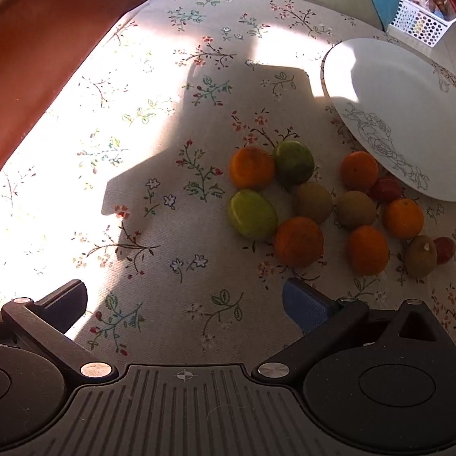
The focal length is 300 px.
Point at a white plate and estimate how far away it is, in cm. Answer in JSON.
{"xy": [400, 104], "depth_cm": 23.6}
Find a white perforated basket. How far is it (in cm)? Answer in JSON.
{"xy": [413, 20], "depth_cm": 75.7}
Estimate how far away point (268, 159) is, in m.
0.197
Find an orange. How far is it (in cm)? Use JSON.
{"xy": [299, 236], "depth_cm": 17.0}
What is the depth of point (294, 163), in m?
0.194
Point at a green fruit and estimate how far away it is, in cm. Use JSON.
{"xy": [251, 215], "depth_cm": 18.3}
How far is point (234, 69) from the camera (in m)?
0.263
